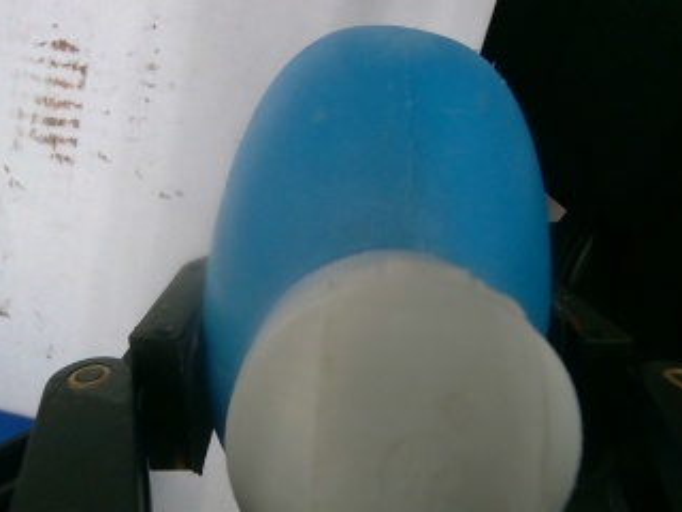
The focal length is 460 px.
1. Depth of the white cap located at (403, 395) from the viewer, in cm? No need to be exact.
Its depth is about 5 cm.
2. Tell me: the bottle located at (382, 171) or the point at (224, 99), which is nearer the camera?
Should be the bottle located at (382, 171).
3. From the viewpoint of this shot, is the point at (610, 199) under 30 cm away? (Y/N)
N
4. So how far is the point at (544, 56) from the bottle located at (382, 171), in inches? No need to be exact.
15 in or so.
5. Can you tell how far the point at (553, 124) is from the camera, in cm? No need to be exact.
Close to 42 cm.
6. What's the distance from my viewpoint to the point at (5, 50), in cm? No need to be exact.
It's 28 cm away.
